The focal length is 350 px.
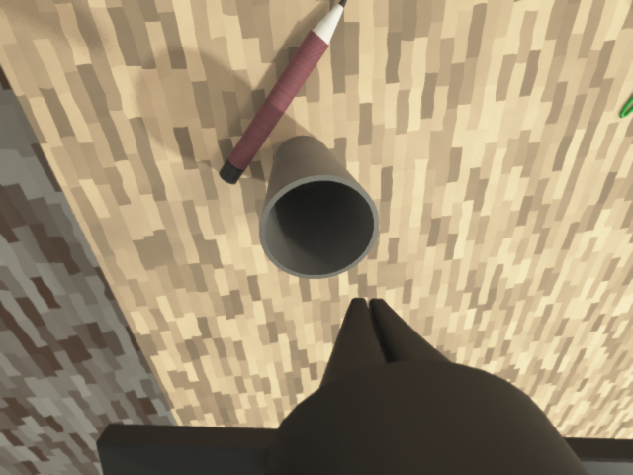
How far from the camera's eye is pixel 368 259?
0.348 metres

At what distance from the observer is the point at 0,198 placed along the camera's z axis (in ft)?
3.157

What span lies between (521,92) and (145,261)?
1.133 feet

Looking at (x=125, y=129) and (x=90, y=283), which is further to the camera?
(x=90, y=283)

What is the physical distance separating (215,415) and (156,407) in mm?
1309

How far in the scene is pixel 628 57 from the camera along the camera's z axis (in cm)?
27.4

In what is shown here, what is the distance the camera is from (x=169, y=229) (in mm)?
303

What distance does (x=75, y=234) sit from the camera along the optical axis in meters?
1.046

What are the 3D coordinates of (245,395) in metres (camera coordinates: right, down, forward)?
(-0.088, 0.196, 0.437)

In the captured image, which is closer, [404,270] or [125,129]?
[125,129]

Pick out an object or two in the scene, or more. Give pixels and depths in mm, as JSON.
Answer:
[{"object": "cup", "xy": [315, 213], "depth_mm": 267}, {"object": "marker", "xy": [281, 95], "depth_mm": 242}]

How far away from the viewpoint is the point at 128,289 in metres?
0.331

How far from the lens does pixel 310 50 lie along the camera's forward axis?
0.230 metres

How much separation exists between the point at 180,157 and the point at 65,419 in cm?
175.2

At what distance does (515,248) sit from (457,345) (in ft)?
0.480

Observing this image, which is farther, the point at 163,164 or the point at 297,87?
the point at 163,164

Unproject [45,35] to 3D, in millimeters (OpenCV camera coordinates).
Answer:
(-170, -126, 220)

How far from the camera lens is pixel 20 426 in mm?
1474
